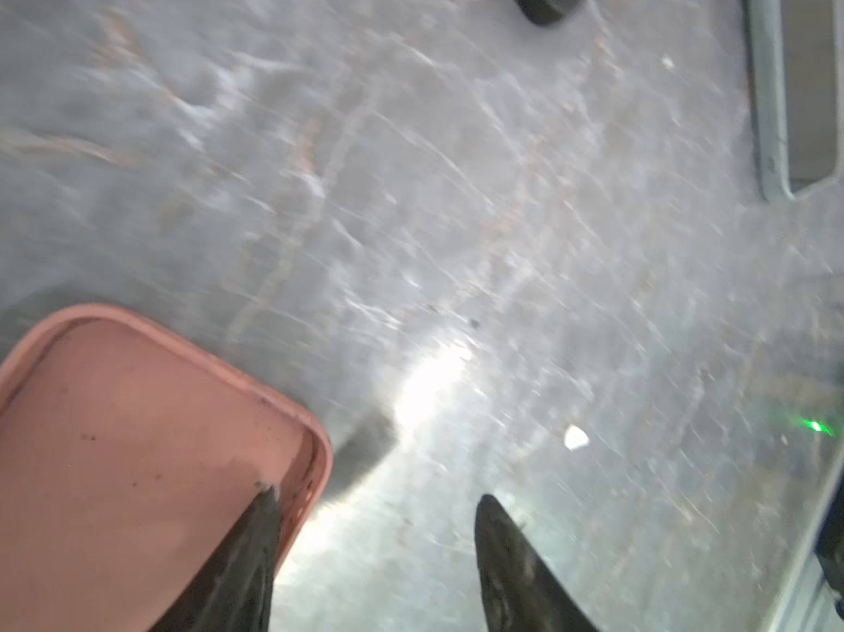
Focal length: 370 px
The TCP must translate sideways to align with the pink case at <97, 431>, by 64 mm to the left.
